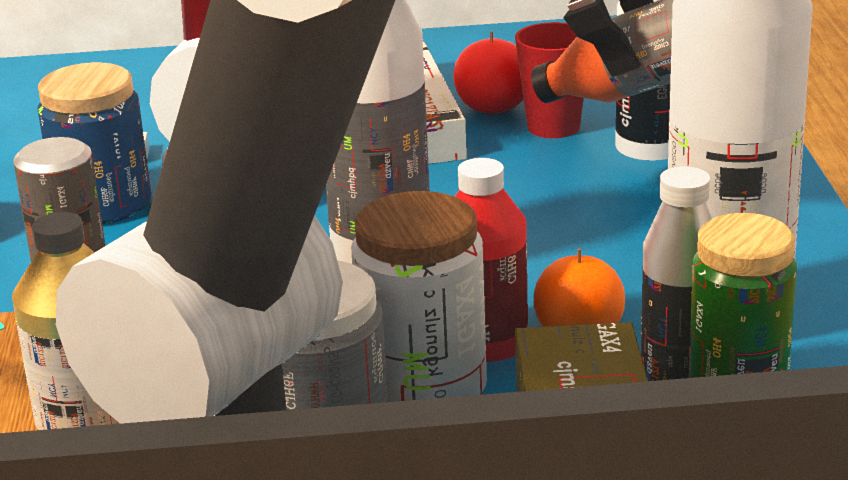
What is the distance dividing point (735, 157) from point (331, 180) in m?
0.300

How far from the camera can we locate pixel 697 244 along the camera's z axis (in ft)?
3.392

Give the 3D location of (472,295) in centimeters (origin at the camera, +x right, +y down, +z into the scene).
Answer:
(3.1, 3.5, 106.2)

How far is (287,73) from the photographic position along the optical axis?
0.708 meters

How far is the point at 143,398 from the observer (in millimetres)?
822

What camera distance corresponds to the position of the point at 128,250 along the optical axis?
801 millimetres

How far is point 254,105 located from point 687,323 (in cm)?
42.4

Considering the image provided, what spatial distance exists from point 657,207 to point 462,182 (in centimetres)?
28.1

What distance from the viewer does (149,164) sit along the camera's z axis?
1.451m

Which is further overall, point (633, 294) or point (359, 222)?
point (633, 294)

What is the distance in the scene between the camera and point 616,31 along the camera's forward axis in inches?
47.48

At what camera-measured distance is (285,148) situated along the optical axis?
0.736 metres

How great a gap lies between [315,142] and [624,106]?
27.66 inches

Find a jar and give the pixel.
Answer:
(104, 126)

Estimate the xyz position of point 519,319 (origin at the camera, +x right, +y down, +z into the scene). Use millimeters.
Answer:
(65, 54, 1147)

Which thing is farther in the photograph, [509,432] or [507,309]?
[507,309]

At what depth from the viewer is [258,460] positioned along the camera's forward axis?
0.681 meters

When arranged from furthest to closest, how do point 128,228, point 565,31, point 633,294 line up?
point 565,31, point 128,228, point 633,294
